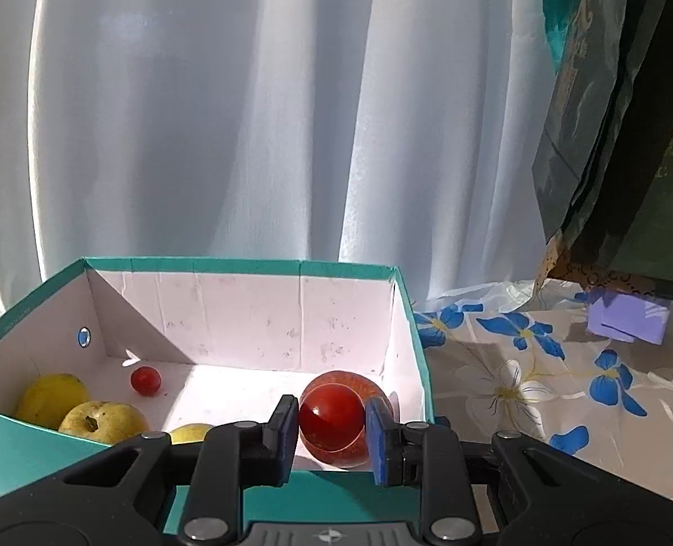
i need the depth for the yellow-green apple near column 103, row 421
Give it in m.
0.219 meters

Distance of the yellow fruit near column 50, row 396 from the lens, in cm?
23.8 centimeters

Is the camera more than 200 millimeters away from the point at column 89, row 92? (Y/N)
Y

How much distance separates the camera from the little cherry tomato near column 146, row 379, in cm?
32.2 centimeters

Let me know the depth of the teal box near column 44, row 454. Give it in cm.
15.0 centimeters

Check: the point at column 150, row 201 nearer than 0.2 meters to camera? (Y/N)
N

